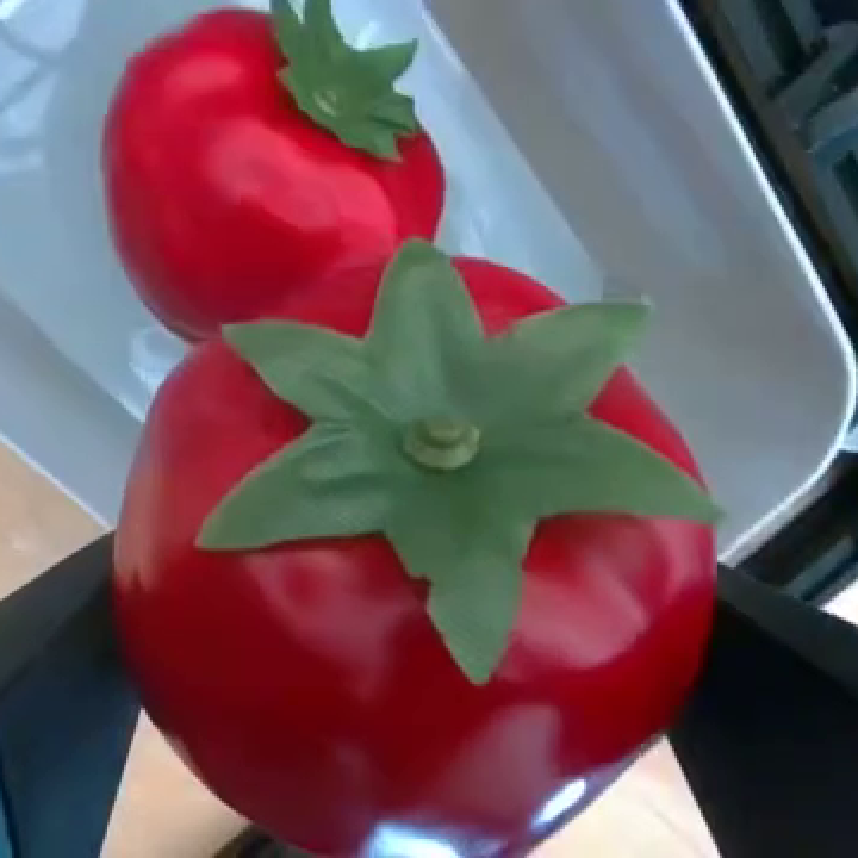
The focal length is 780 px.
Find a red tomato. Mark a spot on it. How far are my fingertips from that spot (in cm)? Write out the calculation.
Where the fingertips would meet: at (417, 565), depth ≈ 10.9 cm
Red tomato: at (318, 706), depth ≈ 6.6 cm
Forward = object depth − fingertip depth = 6.6 − 10.9 = -4.3 cm
Right of the fingertips ≈ -1.3 cm
Down from the fingertips ≈ 0.5 cm
Distance = √(forward² + right² + down²) = √((-4.3)² + (-1.3)² + 0.5²) = 4.5 cm
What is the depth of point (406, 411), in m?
0.072
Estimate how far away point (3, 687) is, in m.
0.062
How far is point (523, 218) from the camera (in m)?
0.209
